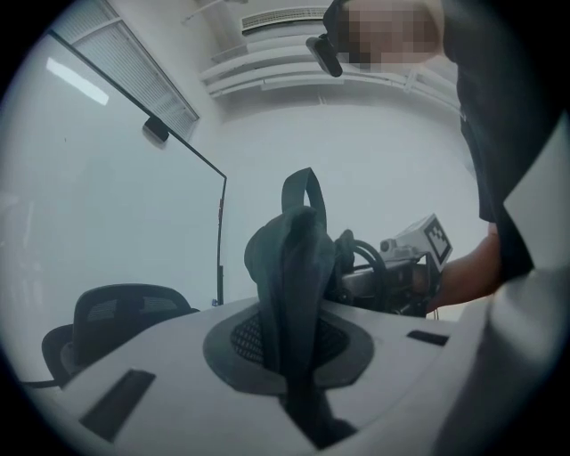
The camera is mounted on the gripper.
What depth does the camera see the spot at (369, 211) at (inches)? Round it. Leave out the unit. 33
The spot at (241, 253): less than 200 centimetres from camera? yep
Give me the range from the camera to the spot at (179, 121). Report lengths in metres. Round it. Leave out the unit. 0.75
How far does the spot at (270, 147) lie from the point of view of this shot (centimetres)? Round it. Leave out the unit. 109
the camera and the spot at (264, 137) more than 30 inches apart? yep
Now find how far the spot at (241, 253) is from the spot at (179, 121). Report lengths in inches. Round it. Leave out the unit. 47
